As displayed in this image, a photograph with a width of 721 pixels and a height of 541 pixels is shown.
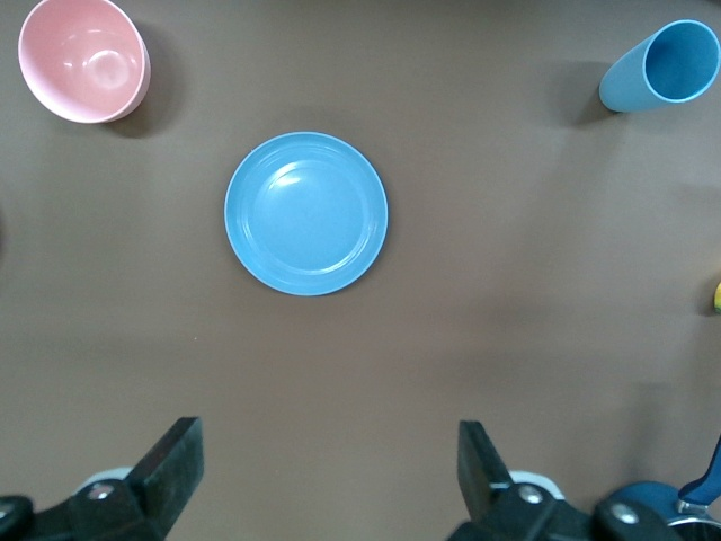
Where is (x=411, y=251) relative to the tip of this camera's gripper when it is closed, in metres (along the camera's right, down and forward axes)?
(0.073, -0.086, 0.400)

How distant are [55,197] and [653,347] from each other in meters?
0.810

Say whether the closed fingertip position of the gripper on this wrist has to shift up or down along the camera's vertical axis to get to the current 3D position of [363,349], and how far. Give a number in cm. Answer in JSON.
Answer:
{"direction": "down", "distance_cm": 4.4}

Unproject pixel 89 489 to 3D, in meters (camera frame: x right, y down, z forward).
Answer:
(-0.066, 0.052, 0.104)

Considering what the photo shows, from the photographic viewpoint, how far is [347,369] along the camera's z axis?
584mm

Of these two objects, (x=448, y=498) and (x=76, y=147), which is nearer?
(x=76, y=147)

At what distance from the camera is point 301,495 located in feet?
2.004

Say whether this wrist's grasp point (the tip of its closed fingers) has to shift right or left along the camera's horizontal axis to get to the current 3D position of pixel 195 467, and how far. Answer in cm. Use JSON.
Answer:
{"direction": "left", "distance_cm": 4.5}

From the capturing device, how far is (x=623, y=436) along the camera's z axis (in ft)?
1.981

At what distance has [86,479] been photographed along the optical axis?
0.604 meters

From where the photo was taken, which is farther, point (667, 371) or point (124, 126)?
point (667, 371)

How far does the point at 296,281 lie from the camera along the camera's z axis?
1.825 ft

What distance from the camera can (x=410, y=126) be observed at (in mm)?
542

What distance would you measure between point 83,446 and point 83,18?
0.545 meters

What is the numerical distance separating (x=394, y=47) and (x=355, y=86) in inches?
2.60

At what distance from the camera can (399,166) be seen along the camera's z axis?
54.9 cm

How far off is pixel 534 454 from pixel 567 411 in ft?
0.249

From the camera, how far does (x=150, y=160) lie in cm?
54.4

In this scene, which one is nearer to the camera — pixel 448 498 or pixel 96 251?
pixel 96 251

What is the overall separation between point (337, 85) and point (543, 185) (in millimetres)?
288

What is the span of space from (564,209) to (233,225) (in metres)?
0.421

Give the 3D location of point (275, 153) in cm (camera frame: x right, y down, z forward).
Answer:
(-10.8, -14.5, 53.5)

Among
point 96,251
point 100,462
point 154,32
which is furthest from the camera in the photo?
point 100,462

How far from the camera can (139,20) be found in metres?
0.520

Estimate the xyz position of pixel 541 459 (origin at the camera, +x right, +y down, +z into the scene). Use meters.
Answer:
(0.250, 0.262, 0.607)

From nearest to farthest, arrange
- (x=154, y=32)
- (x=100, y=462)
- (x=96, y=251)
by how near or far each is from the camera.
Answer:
(x=154, y=32) < (x=96, y=251) < (x=100, y=462)

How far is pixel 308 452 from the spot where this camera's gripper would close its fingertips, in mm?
481
